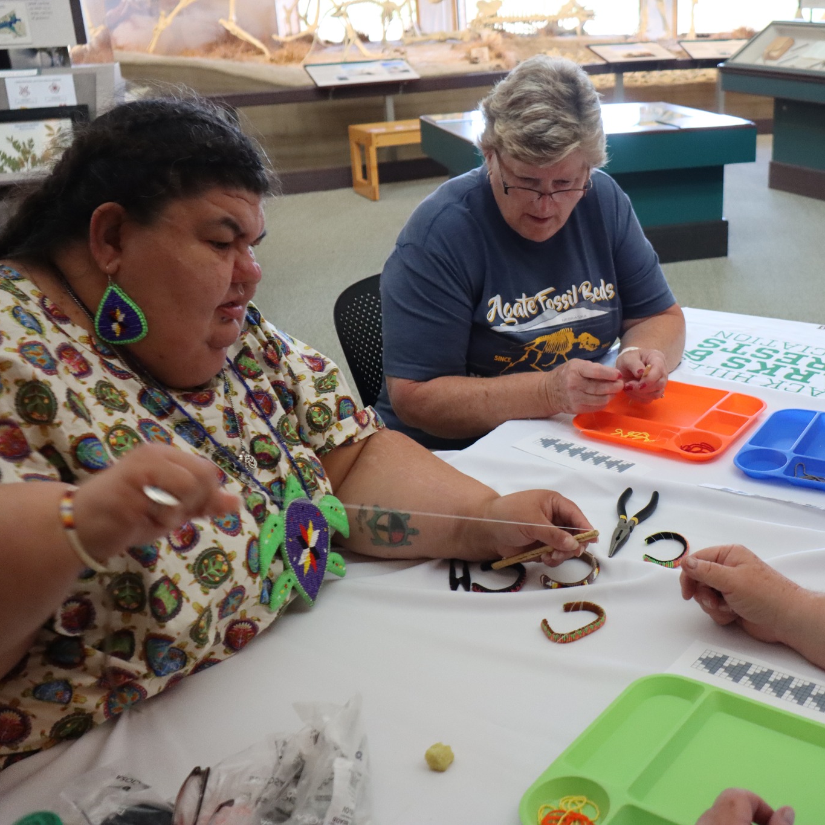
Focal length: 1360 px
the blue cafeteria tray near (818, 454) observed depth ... 2.23 m.
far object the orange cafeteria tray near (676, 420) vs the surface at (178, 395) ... The orange cafeteria tray near (676, 420).
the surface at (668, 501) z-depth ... 2.08 m.
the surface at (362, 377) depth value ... 2.71 m.
